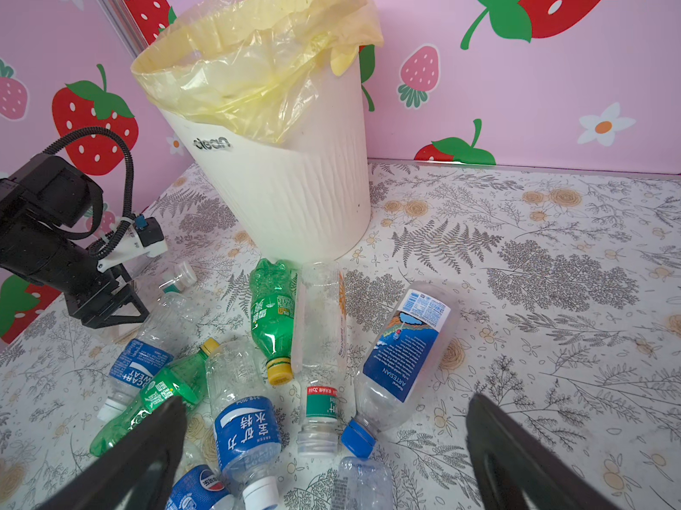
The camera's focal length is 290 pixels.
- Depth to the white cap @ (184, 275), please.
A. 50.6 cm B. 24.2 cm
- A. 50.6 cm
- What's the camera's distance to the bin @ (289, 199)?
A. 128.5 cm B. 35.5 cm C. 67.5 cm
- B. 35.5 cm
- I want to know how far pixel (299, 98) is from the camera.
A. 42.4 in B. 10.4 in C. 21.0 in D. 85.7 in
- B. 10.4 in
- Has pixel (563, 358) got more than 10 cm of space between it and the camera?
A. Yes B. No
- A. Yes
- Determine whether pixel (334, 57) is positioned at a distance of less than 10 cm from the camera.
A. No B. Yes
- A. No
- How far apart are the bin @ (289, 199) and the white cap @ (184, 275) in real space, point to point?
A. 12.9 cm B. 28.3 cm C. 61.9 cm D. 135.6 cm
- B. 28.3 cm
